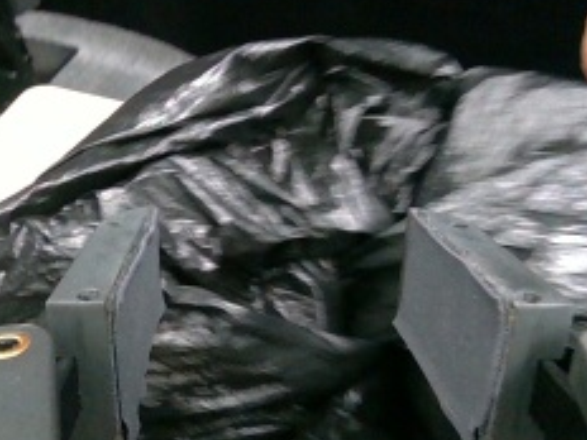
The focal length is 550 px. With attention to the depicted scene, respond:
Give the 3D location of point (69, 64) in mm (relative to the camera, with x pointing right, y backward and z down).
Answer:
(-695, -1639, -482)

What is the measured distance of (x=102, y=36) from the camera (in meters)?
1.73

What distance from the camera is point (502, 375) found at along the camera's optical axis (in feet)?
0.26

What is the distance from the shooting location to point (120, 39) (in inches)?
67.51

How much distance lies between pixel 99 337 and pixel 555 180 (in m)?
0.15

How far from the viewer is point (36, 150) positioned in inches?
22.45

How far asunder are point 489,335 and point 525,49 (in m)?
1.34

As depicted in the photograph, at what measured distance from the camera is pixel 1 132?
58.7 cm

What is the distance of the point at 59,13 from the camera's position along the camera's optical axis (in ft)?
5.41

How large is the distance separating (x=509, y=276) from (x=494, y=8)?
1281 millimetres

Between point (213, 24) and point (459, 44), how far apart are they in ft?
2.10

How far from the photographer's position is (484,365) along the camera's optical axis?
8.1cm

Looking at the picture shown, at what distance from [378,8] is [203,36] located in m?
0.51

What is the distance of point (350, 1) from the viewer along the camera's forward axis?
130.6 centimetres

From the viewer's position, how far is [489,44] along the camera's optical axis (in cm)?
128.4

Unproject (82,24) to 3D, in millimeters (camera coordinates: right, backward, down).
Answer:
(-703, -1761, -652)

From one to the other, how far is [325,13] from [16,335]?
4.567ft

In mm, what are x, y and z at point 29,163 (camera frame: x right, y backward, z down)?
(-282, -559, -61)
